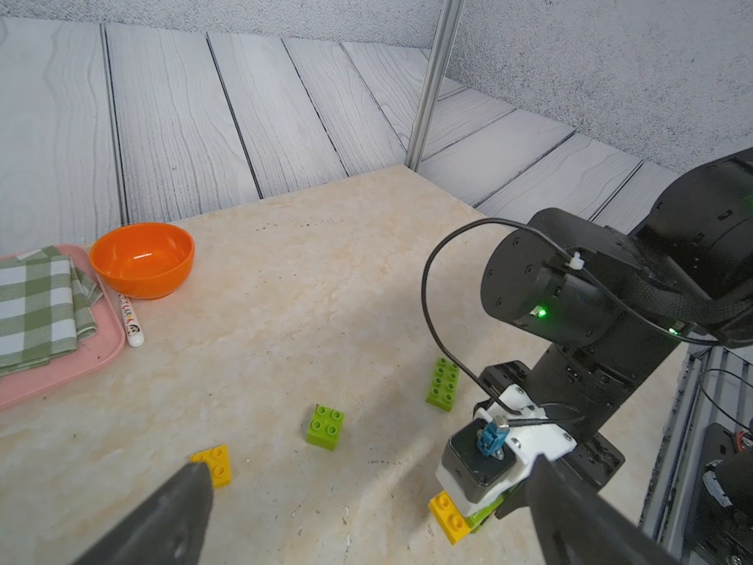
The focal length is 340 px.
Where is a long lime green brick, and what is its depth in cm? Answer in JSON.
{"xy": [446, 380], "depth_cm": 41.7}
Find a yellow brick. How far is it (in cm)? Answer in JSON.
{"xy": [217, 458], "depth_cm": 30.6}
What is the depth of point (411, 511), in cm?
31.8
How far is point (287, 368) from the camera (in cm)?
39.8
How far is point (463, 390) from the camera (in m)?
0.424
